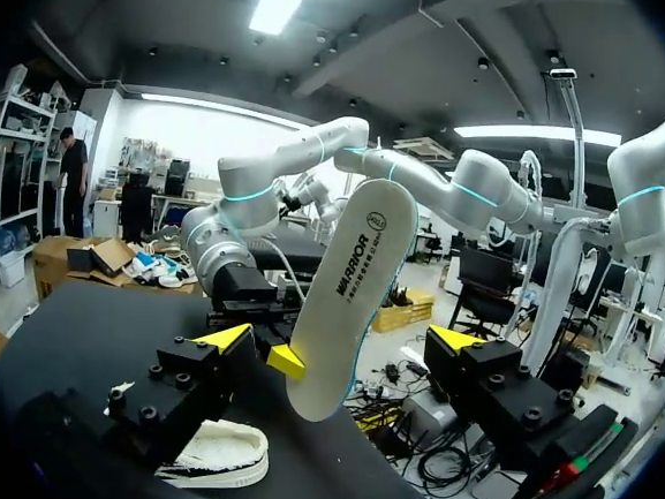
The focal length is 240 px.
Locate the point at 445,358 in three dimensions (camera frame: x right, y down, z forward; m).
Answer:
(0.044, 0.044, 0.082)

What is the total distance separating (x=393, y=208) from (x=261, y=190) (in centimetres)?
32.8

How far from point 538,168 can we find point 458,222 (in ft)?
1.863

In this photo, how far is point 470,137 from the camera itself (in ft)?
13.502

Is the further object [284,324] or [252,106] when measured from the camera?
[252,106]

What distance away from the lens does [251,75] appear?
3442mm

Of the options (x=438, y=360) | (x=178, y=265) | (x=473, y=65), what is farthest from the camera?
(x=473, y=65)

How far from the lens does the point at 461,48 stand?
192.6 centimetres

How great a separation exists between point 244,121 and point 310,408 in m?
4.983

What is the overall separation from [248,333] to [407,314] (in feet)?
8.088

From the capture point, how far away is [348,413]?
0.323m

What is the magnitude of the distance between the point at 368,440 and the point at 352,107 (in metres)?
5.325

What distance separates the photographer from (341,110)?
4396 mm

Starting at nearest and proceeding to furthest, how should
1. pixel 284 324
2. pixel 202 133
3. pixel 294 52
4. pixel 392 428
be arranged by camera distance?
pixel 284 324 < pixel 392 428 < pixel 294 52 < pixel 202 133

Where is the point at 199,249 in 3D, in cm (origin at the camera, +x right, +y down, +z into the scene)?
(-21.3, 0.1, 35.0)

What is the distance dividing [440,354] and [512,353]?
3.1 centimetres

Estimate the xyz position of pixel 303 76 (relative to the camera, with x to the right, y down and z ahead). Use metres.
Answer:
(-0.503, -2.839, 3.263)

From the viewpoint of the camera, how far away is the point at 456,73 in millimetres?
2485

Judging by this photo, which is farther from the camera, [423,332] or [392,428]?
[423,332]

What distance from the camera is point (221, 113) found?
381.2cm

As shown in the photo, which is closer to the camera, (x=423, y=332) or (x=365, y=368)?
(x=365, y=368)

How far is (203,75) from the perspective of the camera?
3.041 metres

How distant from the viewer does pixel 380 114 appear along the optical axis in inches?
186.02
